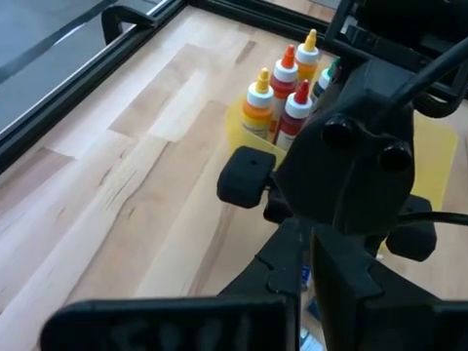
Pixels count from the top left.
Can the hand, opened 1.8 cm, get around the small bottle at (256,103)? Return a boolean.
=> False
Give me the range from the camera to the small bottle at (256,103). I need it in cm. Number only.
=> 34
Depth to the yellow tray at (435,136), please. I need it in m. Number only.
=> 0.44
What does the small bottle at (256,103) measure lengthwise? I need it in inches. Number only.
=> 3
